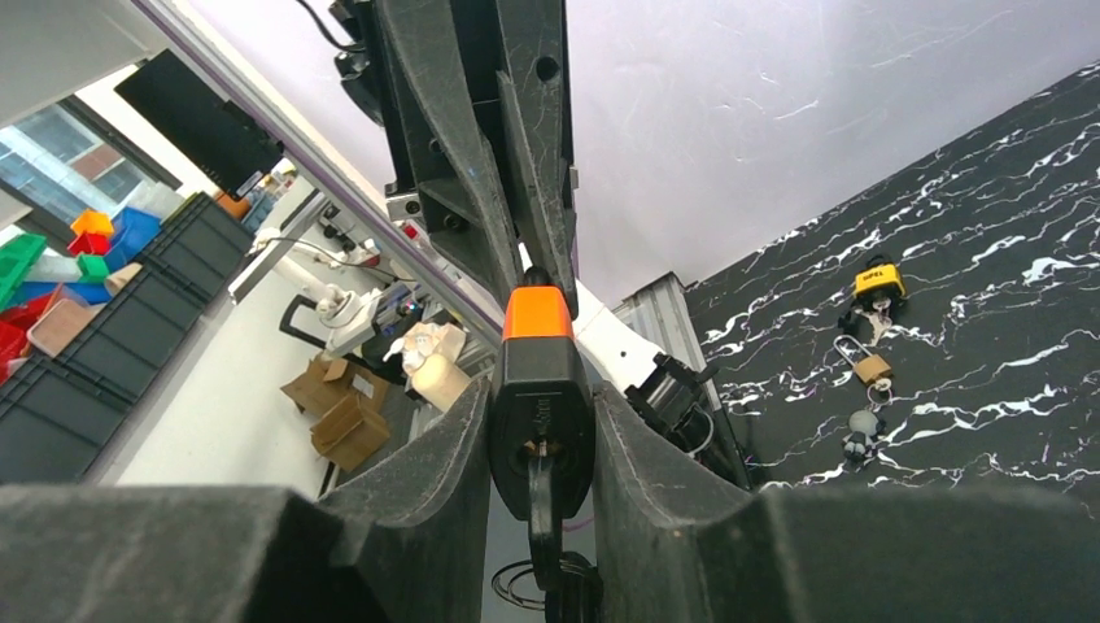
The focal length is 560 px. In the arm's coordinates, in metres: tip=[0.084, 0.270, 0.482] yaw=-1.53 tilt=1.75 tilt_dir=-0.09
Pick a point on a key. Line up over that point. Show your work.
Key: pixel (541, 499)
Where the gripper would land: below the image
Error right in the image ~ 0.009 m
Error up in the image ~ -0.041 m (measured in the arm's xy plane; from this camera angle, the point appears above the landing spot)
Image right, in the arm's axes = (cos(yaw), sin(yaw)) = (cos(-1.53), sin(-1.53)) = (0.041, -0.999)
Image up, in the arm's axes = (-sin(yaw), cos(yaw)) = (0.999, 0.041)
Move = error right * image right + error up * image up = 0.009 * (0.041, -0.999) + (-0.041) * (0.999, 0.041) = (-0.041, -0.011) m
New position = tip + move = (0.084, 0.270) + (-0.041, -0.011) = (0.043, 0.259) m
Distance to move = sqrt((-0.041)**2 + (-0.011)**2) = 0.042 m
Lined up before moving (within 0.02 m)? 0.042 >= 0.02, so no
